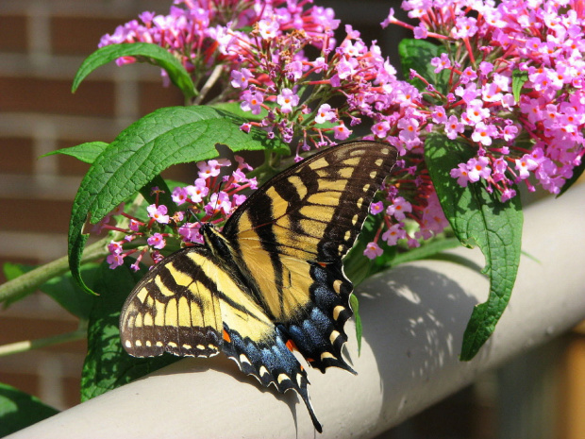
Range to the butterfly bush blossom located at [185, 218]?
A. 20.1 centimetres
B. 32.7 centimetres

B

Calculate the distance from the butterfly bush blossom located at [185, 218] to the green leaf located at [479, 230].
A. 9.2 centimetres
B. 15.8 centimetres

A

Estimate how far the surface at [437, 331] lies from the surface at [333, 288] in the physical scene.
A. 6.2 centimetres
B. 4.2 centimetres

B

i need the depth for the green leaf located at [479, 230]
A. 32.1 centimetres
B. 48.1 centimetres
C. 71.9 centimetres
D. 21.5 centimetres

A

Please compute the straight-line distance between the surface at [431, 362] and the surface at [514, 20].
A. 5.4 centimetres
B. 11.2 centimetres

B

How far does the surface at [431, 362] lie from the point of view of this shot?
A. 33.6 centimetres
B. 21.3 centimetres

A

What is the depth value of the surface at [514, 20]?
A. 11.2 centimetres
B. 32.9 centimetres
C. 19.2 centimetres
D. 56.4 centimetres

B

